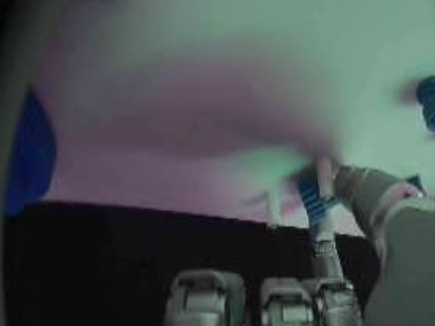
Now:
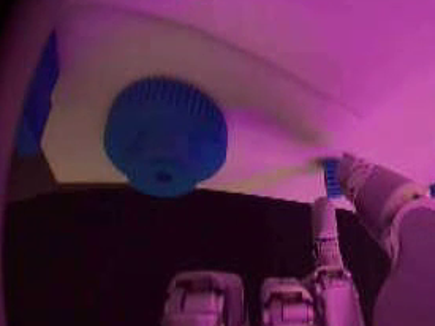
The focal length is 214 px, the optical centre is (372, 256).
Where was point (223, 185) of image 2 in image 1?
[94, 193]
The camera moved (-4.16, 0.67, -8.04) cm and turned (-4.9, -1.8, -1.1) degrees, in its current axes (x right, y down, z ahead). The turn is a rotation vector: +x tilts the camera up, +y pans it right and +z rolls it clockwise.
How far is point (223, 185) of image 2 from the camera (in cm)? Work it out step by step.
In image 1: (94, 193)
Lens distortion: too large to triangulate
Depth by eye ≈ 13.6 cm
